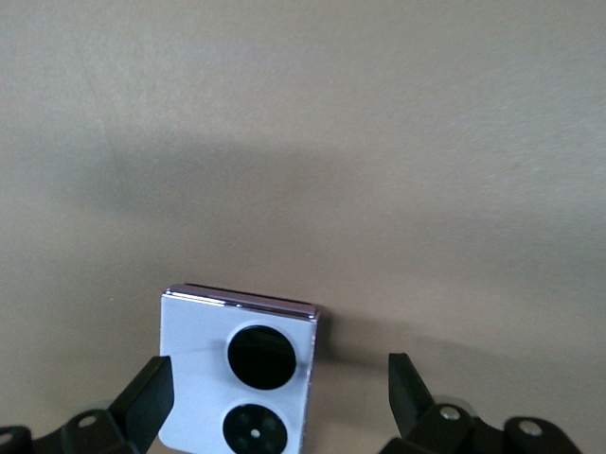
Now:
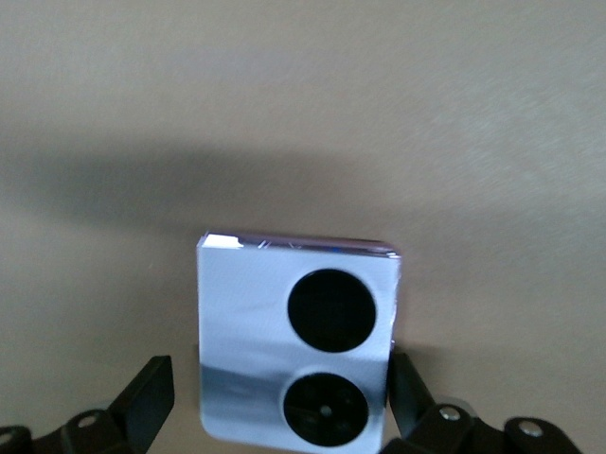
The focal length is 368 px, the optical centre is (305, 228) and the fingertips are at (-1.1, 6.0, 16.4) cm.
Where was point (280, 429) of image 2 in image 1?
[220, 445]
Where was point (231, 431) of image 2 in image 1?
[182, 443]
